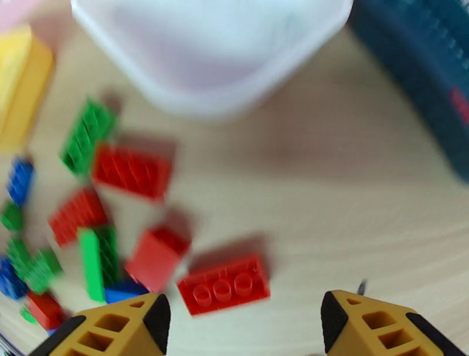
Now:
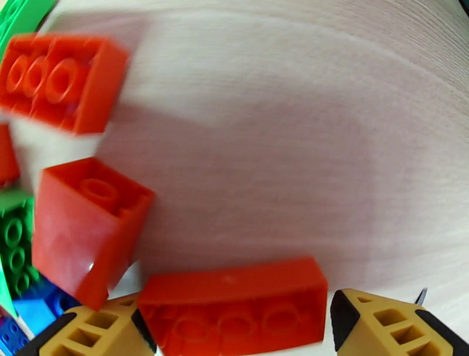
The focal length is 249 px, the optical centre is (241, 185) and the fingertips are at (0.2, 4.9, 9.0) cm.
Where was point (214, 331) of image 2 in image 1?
[215, 291]
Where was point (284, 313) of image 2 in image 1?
[244, 278]
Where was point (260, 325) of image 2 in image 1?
[233, 287]
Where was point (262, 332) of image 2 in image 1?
[235, 291]
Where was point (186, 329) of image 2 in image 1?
[199, 292]
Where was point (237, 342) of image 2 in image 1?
[226, 297]
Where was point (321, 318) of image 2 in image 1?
[265, 282]
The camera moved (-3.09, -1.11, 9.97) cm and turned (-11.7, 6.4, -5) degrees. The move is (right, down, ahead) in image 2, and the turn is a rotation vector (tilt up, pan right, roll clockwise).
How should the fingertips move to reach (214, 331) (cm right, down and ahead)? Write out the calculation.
Same point in image 1: (215, 291)
Lens distortion: small
Without the rotation = (215, 291) rotated by (11.7, -6.4, 5) degrees = (182, 233)
Shift in y = 233 - 331 = -98 px
Pixels from centre = 233 - 185 = 48 px
Depth = (focal length * move down - pixels from centre * move ahead) / shift = (249 * (-1.11) - 48 * 9.97) / (-98) = (-276.39 - 478.56) / (-98) = -754.95 / (-98) = 7.7 cm
Right of the camera ≈ -1.0 cm
Down from the camera ≈ 5.3 cm
Offset = (right, down, depth) - fingertips = (-1.0, 5.3, 7.7) - (0.2, 4.9, 9.0) = (-1.2, 0.4, -1.3) cm
Between the fingers? yes
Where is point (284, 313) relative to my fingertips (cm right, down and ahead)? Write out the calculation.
Same point in image 1: (244, 278)
Lens distortion: small
Without the rotation = (244, 278) rotated by (11.7, -6.4, 5) degrees = (211, 223)
Shift in y = 223 - 313 = -90 px
Pixels from centre = 223 - 185 = 38 px
Depth = (focal length * move down - pixels from centre * move ahead) / shift = (249 * (-1.11) - 38 * 9.97) / (-90) = (-276.39 - 378.86) / (-90) = -655.25 / (-90) = 7.3 cm
Right of the camera ≈ 1.4 cm
Down from the camera ≈ 4.2 cm
Offset = (right, down, depth) - fingertips = (1.4, 4.2, 7.3) - (0.2, 4.9, 9.0) = (1.2, -0.7, -1.7) cm
Between the fingers? maybe
